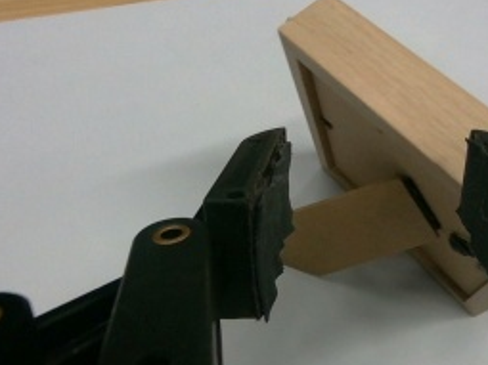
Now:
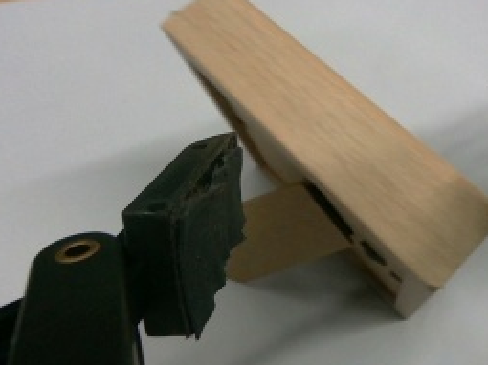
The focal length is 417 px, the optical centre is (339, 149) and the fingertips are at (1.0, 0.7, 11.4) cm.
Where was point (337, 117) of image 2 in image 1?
[454, 114]
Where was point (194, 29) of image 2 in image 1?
[309, 33]
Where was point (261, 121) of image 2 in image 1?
[382, 116]
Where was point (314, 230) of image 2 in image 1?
[405, 224]
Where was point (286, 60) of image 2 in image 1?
[399, 63]
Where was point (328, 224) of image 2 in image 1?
[418, 217]
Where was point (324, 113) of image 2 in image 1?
[441, 110]
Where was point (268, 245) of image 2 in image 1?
[352, 238]
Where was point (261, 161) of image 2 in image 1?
[329, 163]
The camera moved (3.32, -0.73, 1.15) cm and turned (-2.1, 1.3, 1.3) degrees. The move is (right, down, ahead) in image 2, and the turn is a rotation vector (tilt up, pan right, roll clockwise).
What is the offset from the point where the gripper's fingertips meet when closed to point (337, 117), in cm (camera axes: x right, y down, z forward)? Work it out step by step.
Match in image 1: (454, 114)
Lens distortion: small
Corrected for the turn = (454, 114) rotated by (2.1, -1.3, -1.3) degrees = (443, 96)
Disparity in x = 443 - 337 = 106 px
Pixels from centre = 443 - 339 = 104 px
Depth = (focal length * move right - pixels from centre * move ahead) / disparity = (417 * 3.32 - 104 * 1.15) / 106 = (1384.44 - 119.6) / 106 = 1264.84 / 106 = 11.9 cm
Right of the camera = (x - centre x) * depth / focal length = (337 - 339) * 11.9 / 417 = -0.1 cm
Down from the camera = (y - centre y) * depth / focal length = (117 - 149) * 11.9 / 417 = -0.9 cm
From the fingertips = (right, down, depth) - fingertips = (-0.1, -0.9, 11.9) - (1.0, 0.7, 11.4) = (-1.1, -1.6, 0.5) cm
Between the fingers? maybe
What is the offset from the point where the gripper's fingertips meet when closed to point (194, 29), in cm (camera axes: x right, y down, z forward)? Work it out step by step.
Match in image 1: (309, 33)
Lens distortion: small
Corrected for the turn = (309, 33) rotated by (2.1, -1.3, -1.3) degrees = (296, 17)
Disparity in x = 296 - 194 = 102 px
Pixels from centre = 296 - 339 = -43 px
Depth = (focal length * move right - pixels from centre * move ahead) / disparity = (417 * 3.32 - (-43) * 1.15) / 102 = (1384.44 - (-49.45)) / 102 = 1433.89 / 102 = 14.1 cm
Right of the camera = (x - centre x) * depth / focal length = (194 - 339) * 14.1 / 417 = -4.9 cm
Down from the camera = (y - centre y) * depth / focal length = (29 - 149) * 14.1 / 417 = -4.1 cm
From the fingertips = (right, down, depth) - fingertips = (-4.9, -4.1, 14.1) - (1.0, 0.7, 11.4) = (-5.9, -4.8, 2.7) cm
Between the fingers? no
